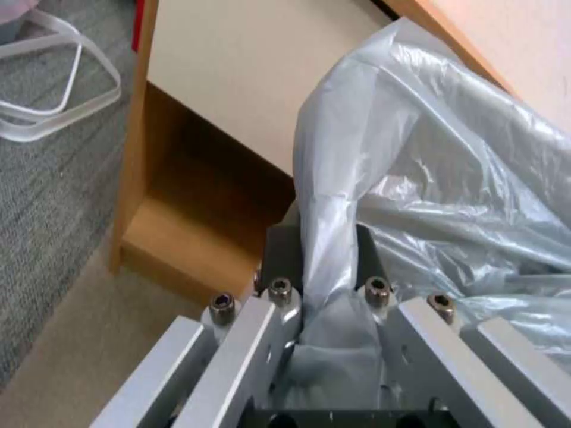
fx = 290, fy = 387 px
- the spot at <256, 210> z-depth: 57 cm
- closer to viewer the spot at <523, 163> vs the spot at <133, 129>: the spot at <523, 163>
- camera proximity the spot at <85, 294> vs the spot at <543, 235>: the spot at <543, 235>
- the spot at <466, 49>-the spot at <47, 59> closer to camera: the spot at <466, 49>
